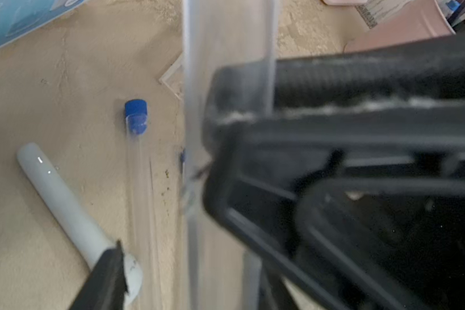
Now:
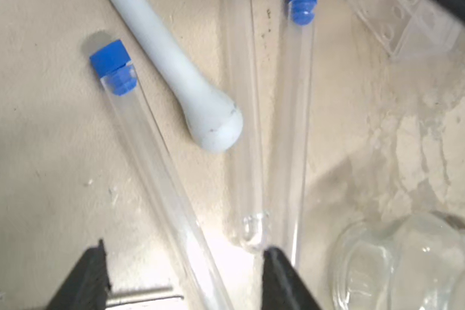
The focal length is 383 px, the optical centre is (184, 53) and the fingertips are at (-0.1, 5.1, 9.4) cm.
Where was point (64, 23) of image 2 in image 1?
out of view
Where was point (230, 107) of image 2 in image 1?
[130, 265]
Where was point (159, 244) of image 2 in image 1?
out of view
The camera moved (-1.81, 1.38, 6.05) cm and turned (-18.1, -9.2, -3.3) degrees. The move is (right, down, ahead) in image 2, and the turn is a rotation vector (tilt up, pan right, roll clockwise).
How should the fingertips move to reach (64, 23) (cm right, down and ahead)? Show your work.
Same point in image 1: out of view, so can't triangulate
Depth ≈ 16.9 cm
Right of the camera = (x − centre x) × depth ÷ focal length = (64 − 184) × 16.9 ÷ 383 = -5.3 cm
Down from the camera = (y − centre y) × depth ÷ focal length = (23 − 53) × 16.9 ÷ 383 = -1.3 cm
Offset = (right, down, depth) − fingertips = (-5.3, -1.3, 16.9) − (-0.1, 5.1, 9.4) = (-5.2, -6.4, 7.5) cm
Would closing now pinch that exact spot? no
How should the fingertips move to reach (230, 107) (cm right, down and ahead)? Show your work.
Same point in image 1: (130, 265)
Lens distortion: small
With the camera's turn undone = (130, 265) rotated by (18.1, 9.2, 3.3) degrees = (187, 124)
Shift in x = 187 − 230 = -43 px
Pixels from centre = 187 − 184 = 3 px
Depth = (focal length × move right − pixels from centre × move ahead) ÷ shift = (383 × (-1.81) − 3 × 6.05) ÷ (-43) = (-693.23 − 18.15) ÷ (-43) = -711.38 ÷ (-43) = 16.5 cm
Right of the camera = (x − centre x) × depth ÷ focal length = (230 − 184) × 16.5 ÷ 383 = 2.0 cm
Down from the camera = (y − centre y) × depth ÷ focal length = (107 − 53) × 16.5 ÷ 383 = 2.3 cm
Offset = (right, down, depth) − fingertips = (2.0, 2.3, 16.5) − (-0.1, 5.1, 9.4) = (2.1, -2.8, 7.1) cm
Would closing now pinch that exact spot? no
